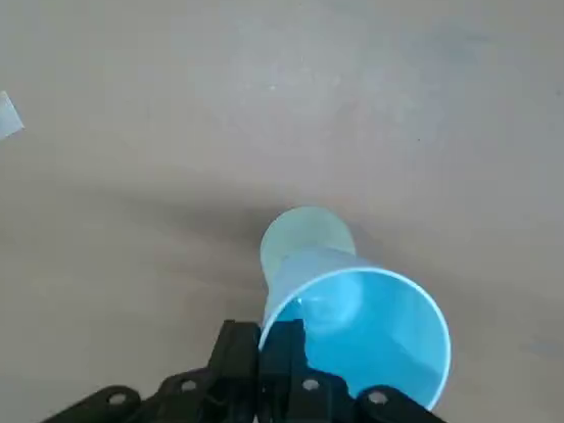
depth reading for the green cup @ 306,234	31.2 centimeters
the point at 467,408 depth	34.1 centimeters
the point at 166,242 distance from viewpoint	32.2 centimeters
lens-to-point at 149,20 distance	29.4 centimeters
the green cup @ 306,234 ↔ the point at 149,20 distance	19.8 centimeters
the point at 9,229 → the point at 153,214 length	12.1 centimeters
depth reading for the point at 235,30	29.4 centimeters
